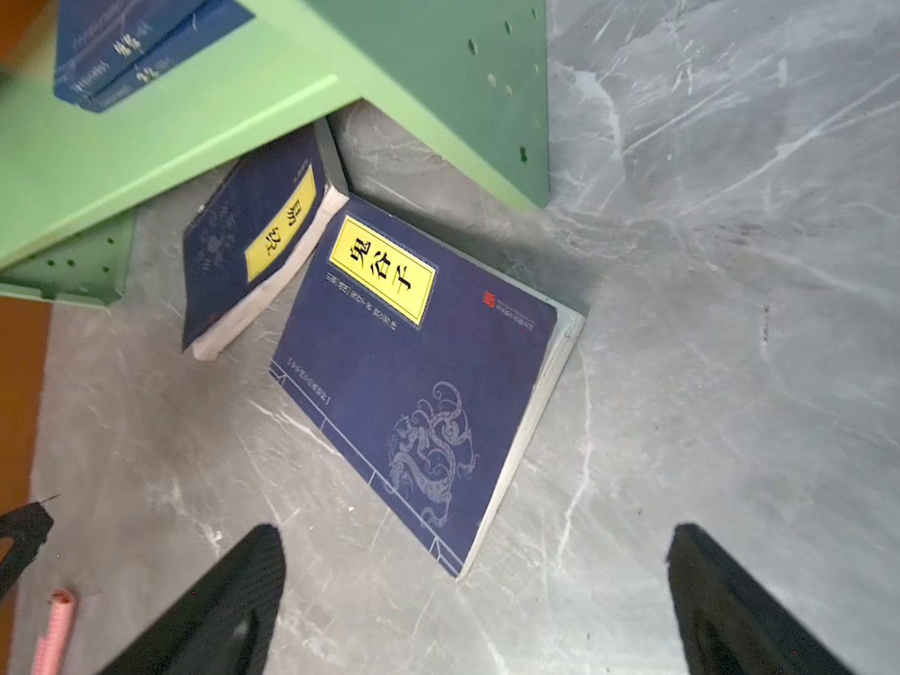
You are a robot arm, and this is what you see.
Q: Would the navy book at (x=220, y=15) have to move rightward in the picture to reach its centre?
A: yes
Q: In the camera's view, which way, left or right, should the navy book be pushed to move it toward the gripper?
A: right
